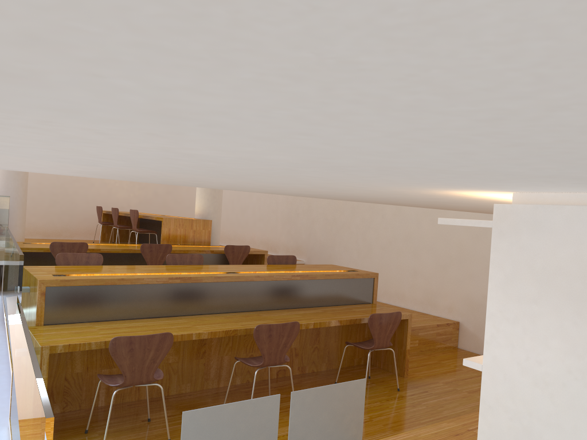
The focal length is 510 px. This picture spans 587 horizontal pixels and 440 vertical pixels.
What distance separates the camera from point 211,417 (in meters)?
2.05

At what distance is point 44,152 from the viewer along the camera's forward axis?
91cm

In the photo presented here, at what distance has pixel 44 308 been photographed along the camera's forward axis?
11.3ft

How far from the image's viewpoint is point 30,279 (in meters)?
3.66

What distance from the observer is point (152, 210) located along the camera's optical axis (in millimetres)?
10815

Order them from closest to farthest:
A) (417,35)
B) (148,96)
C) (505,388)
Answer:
(417,35) → (148,96) → (505,388)

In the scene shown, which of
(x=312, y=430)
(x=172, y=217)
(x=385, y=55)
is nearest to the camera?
(x=385, y=55)

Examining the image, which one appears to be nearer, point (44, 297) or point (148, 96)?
point (148, 96)

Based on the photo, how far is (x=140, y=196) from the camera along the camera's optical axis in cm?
1066

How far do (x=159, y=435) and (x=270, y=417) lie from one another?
1.38 metres

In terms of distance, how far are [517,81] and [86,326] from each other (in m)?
3.66

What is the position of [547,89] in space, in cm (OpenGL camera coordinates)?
(15, 7, -29)

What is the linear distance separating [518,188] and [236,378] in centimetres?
368

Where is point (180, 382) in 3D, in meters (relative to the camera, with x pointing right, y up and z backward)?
(-0.89, -1.28, -3.99)

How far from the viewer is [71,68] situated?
314mm

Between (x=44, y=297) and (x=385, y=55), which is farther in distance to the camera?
(x=44, y=297)

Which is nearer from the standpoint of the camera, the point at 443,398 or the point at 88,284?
the point at 88,284

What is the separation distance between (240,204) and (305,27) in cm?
1037

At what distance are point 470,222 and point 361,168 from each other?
49 cm

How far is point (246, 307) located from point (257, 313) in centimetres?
12

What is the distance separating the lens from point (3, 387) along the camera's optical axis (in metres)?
3.90

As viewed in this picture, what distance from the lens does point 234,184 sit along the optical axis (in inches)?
62.4

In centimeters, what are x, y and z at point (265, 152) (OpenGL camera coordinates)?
(-4, 9, -69)
